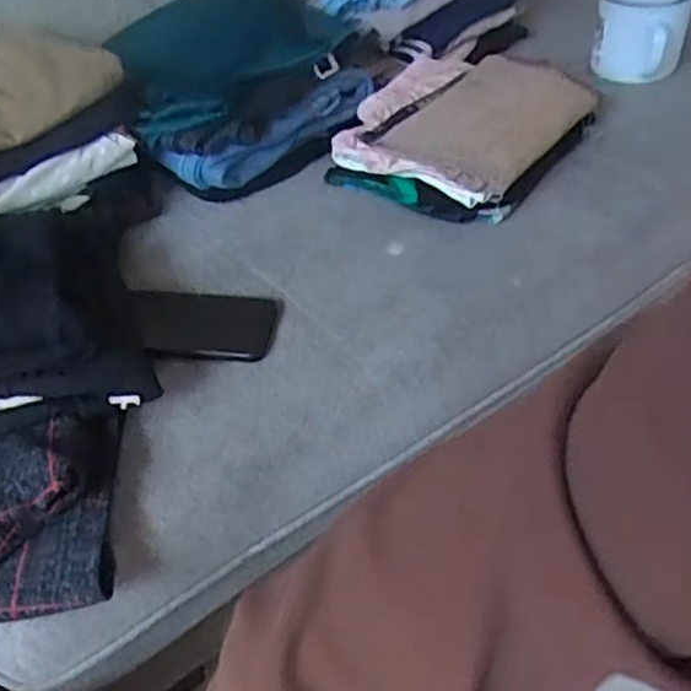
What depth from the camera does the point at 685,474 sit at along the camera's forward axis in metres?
0.186

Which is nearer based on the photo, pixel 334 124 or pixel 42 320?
pixel 42 320

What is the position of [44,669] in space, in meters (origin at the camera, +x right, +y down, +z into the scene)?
(-0.220, 0.237, 0.533)

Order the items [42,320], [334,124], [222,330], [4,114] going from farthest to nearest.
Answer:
[334,124] > [4,114] > [222,330] > [42,320]

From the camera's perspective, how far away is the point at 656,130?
88.3 centimetres

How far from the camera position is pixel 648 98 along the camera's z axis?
942 mm

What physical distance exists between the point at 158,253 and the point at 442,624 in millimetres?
627

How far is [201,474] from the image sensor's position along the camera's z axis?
58.4 cm

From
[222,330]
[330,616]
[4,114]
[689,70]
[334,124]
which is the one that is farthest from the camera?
[689,70]

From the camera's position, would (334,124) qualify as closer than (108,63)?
No

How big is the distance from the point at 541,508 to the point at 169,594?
434mm

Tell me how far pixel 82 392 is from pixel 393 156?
41.7 centimetres

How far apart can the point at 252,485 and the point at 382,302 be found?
217 millimetres

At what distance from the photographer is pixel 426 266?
741 millimetres

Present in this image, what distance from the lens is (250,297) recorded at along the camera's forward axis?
0.713m

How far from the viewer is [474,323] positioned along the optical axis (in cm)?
71.9

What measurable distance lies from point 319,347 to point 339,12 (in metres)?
0.572

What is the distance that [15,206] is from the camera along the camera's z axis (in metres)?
0.724

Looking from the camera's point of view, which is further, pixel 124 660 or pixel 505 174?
pixel 505 174

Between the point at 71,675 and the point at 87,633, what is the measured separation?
0.120 feet

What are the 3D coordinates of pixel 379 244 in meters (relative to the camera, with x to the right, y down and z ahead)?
(0.034, -0.102, 0.783)

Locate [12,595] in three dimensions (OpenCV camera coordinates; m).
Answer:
(-0.235, 0.177, 0.513)

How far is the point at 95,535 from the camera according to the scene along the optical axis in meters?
0.518
